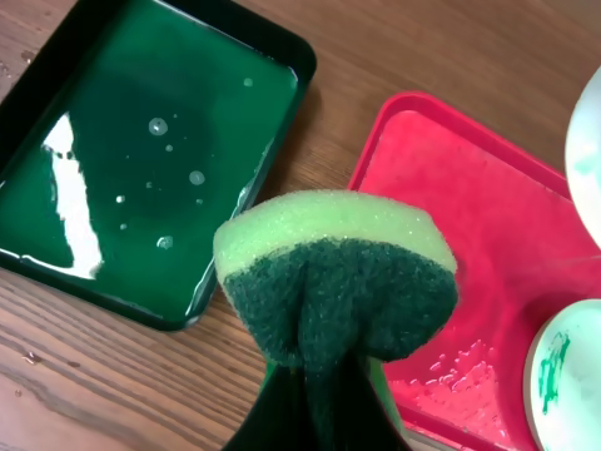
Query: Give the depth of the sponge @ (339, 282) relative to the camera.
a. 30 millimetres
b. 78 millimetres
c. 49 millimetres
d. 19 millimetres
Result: b
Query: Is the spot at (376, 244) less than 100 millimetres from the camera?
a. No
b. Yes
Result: b
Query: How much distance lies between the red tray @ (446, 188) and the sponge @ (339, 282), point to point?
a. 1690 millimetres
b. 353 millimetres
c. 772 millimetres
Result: b
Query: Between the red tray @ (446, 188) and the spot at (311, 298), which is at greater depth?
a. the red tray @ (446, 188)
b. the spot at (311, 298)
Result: a
